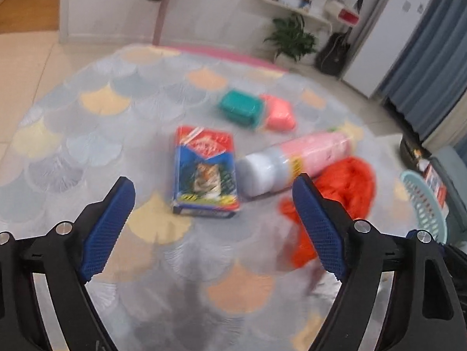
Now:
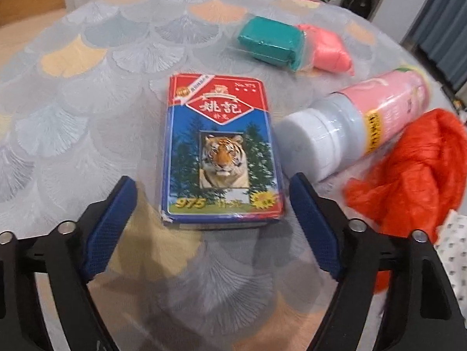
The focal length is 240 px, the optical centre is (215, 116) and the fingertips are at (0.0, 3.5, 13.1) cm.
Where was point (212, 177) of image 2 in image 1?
[200, 185]
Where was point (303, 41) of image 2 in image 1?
[262, 108]
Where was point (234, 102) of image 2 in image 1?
[214, 145]
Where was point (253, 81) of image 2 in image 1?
[227, 133]
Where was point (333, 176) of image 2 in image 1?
[271, 193]
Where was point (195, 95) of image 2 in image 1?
[192, 140]
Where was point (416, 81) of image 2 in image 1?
[339, 139]
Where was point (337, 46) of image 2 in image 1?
[286, 112]
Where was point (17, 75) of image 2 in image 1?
[62, 105]
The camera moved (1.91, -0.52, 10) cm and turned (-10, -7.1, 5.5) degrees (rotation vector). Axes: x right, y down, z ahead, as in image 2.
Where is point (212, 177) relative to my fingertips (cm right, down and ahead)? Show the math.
Match in image 1: (200, 185)
Lens distortion: small
Without the rotation = (200, 185) rotated by (10, 7.1, -5.5) degrees = (234, 141)
Disparity in y = 141 - 177 = -36 px
Pixels from centre = 141 - 116 = 25 px
Depth = (focal length * move down - pixels from centre * move ahead) / disparity = (240 * (-0.52) - 25 * 10) / (-36) = (-124.8 - 250) / (-36) = -374.8 / (-36) = 10.4 cm
Right of the camera = (x - centre x) * depth / focal length = (212 - 215) * 10.4 / 240 = -0.1 cm
Down from the camera = (y - centre y) * depth / focal length = (177 - 116) * 10.4 / 240 = 2.6 cm
Offset = (right, down, depth) - fingertips = (-0.1, 2.6, 10.4) - (0.0, 3.5, 13.1) = (-0.1, -0.9, -2.7) cm
Between the fingers? maybe
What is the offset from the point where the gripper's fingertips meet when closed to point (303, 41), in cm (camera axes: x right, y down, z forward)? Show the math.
Match in image 1: (262, 108)
Lens distortion: too large to triangulate
Depth: about 18.7 cm
Right of the camera: about 7.4 cm
Down from the camera: about -6.3 cm
Offset = (right, down, depth) - fingertips = (7.4, -6.3, 18.7) - (0.0, 3.5, 13.1) = (7.4, -9.8, 5.6) cm
Between the fingers? no
